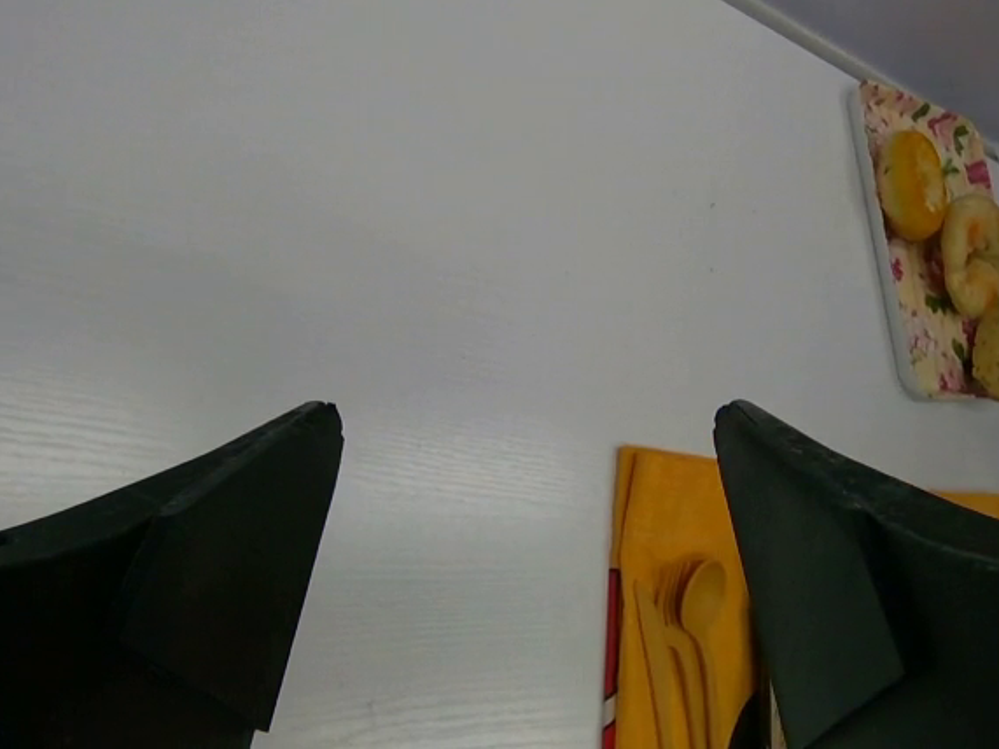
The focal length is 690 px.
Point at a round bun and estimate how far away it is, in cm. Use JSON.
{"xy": [912, 193], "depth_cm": 57.0}
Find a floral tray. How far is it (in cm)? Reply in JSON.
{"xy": [931, 336], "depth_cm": 60.5}
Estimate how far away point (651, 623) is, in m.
0.378
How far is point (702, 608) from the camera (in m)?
0.397
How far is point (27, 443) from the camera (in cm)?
25.8
